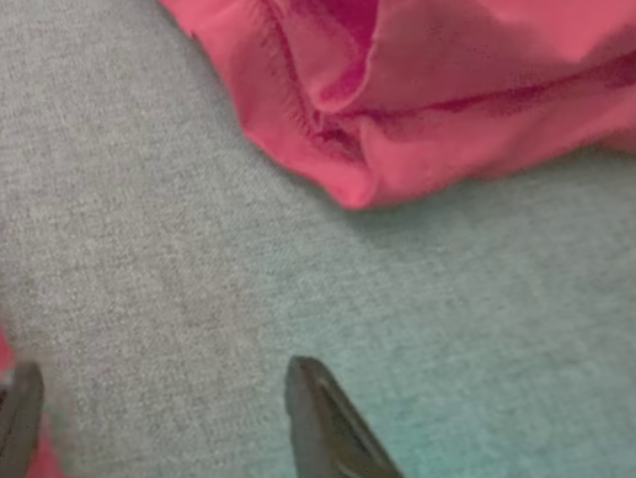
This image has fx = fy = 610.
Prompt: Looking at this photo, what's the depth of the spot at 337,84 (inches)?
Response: Around 5.6 in

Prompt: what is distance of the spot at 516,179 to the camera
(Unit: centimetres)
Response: Around 15.1 cm

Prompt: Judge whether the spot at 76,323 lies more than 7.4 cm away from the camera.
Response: Yes

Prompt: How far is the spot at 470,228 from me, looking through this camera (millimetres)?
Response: Around 141 mm

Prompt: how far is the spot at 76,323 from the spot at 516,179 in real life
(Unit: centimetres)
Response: Around 10.1 cm

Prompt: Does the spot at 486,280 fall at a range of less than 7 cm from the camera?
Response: No

